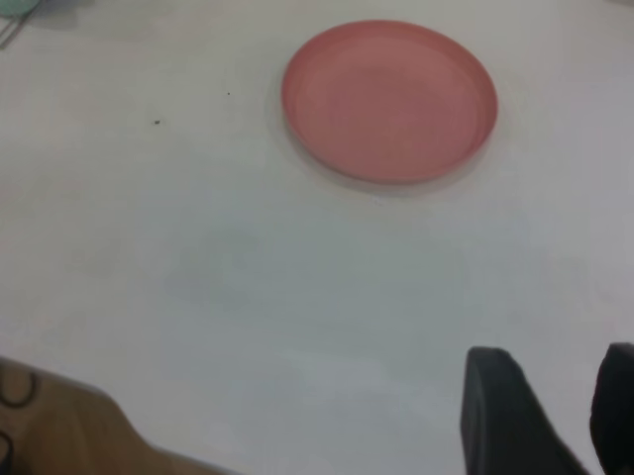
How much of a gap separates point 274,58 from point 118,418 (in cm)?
37.9

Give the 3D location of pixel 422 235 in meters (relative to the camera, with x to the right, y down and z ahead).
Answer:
(0.095, -0.006, 0.514)

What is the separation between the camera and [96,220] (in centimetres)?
50.8

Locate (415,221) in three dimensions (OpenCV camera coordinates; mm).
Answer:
(90, -19, 521)

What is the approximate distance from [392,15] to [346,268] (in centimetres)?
32.2

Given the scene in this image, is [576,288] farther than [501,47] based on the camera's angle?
No

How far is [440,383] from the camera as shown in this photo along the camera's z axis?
1.466 feet

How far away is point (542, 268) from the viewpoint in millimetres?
502

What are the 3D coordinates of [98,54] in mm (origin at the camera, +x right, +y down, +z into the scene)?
(-214, -189, 610)

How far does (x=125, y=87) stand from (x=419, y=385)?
1.286 feet

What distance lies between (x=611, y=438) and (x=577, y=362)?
0.37 metres

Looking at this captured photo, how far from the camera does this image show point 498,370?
0.11m

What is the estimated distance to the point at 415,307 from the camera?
0.48 meters

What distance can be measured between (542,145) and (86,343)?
1.429ft

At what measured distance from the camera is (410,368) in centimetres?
45.2

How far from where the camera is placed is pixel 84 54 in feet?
2.00

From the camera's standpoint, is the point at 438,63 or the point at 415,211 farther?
the point at 438,63

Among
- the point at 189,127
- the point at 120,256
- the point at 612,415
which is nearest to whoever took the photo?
the point at 612,415

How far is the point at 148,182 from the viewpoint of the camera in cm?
53.1

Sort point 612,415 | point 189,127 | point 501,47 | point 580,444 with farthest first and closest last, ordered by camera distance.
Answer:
point 501,47 → point 189,127 → point 580,444 → point 612,415

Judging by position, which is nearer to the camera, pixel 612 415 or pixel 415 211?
pixel 612 415

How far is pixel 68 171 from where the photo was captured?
1.749 ft

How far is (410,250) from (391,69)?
0.21m
